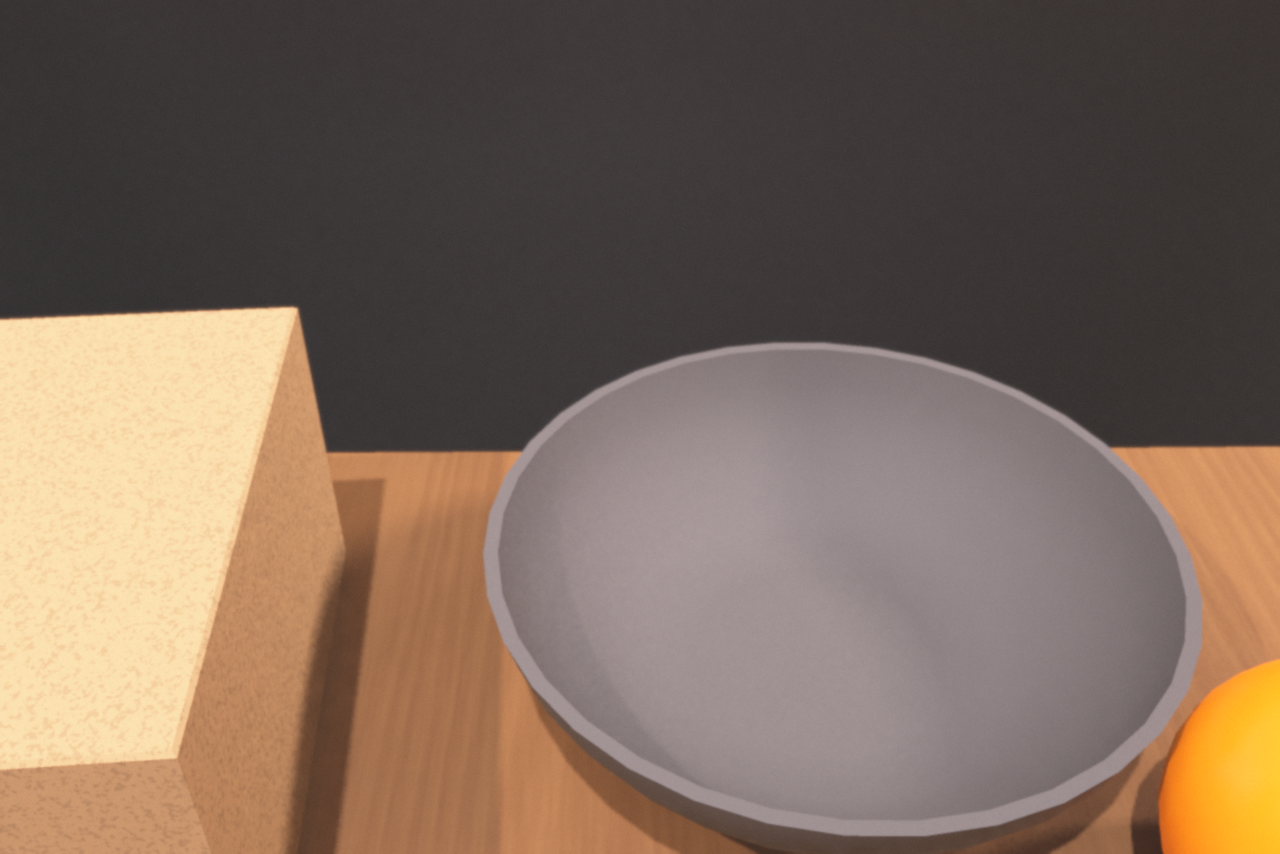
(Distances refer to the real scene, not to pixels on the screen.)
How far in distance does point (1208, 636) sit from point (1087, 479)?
0.050 metres

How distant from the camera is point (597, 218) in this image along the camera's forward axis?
599 millimetres

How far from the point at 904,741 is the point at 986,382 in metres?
0.093

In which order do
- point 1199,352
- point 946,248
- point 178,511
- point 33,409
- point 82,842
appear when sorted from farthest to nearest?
point 1199,352 → point 946,248 → point 33,409 → point 178,511 → point 82,842

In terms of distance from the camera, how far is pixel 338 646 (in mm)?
289

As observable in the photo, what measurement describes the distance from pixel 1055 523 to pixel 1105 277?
0.374 m

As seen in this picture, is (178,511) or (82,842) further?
(178,511)

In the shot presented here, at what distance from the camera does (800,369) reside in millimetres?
316

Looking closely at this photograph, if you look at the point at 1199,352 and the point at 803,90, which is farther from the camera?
the point at 1199,352

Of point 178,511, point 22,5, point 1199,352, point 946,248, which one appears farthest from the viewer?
point 1199,352

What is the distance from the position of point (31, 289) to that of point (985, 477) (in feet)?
1.678

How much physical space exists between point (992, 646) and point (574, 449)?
10.7 centimetres

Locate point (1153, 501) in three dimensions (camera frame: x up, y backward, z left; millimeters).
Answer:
(-16, -267, -112)

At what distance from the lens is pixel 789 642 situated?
0.934 feet

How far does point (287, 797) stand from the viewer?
0.783 feet

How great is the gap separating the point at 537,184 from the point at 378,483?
0.284m

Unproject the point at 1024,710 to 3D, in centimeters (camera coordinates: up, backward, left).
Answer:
(-6.1, -26.3, -8.2)

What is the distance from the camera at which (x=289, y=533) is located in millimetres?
251

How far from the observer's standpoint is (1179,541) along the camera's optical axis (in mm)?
257

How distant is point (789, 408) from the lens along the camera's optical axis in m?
0.319

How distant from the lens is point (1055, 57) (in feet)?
1.813

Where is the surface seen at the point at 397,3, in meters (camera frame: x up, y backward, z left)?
(0.185, -0.535, 0.106)
